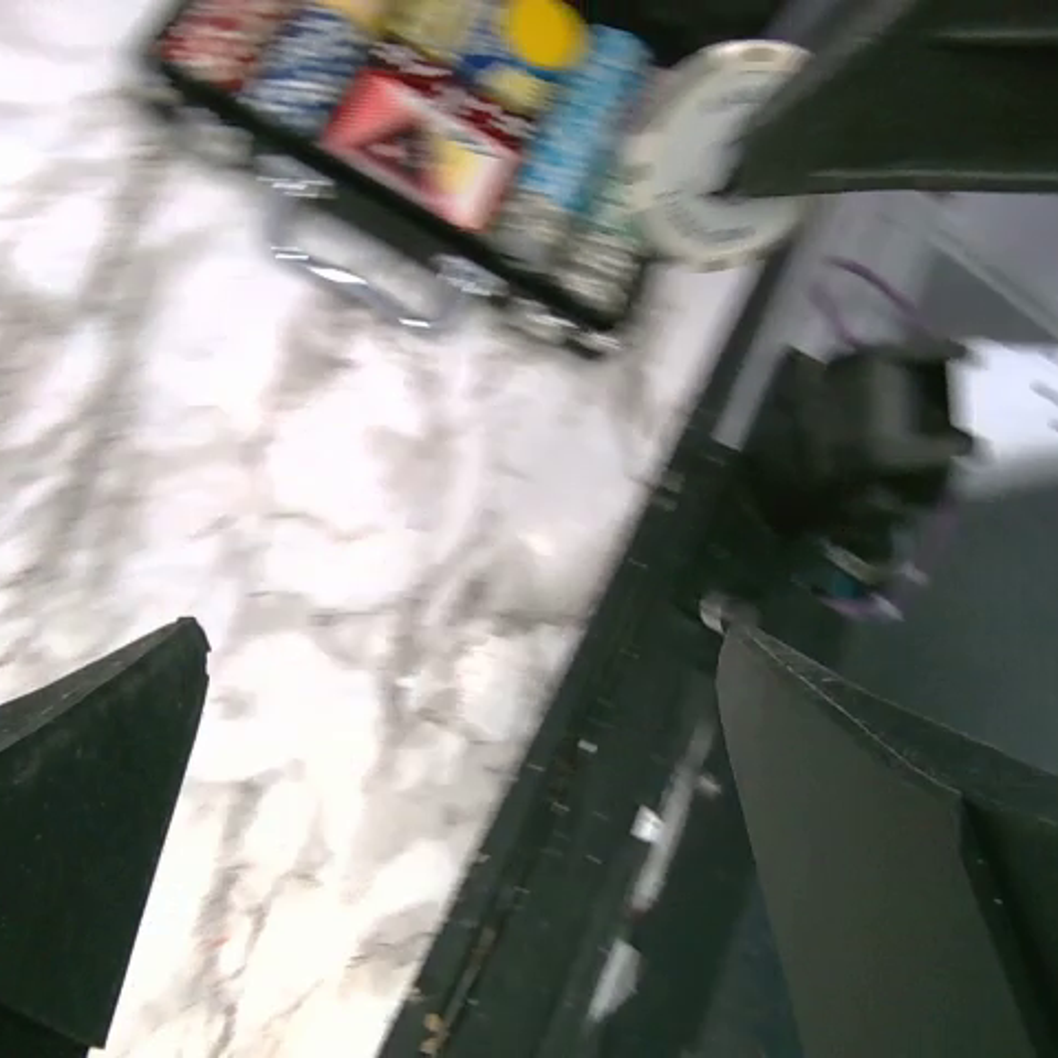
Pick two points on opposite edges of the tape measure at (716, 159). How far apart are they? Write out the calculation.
True size ≈ 3.7 cm
Edge pixels: (716, 45), (716, 267)
Size in the image = 267 - 45 = 222 px
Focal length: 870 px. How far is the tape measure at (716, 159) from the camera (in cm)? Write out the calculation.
Depth = focal length * true size / size in the image = 870 * 3.7 / 222 = 14.5 cm
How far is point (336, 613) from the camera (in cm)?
43.6
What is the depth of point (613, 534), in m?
0.498
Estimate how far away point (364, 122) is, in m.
0.465
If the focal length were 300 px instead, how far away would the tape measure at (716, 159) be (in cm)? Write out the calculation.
Depth = focal length * true size / size in the image = 300 * 3.7 / 222 = 5.0 cm
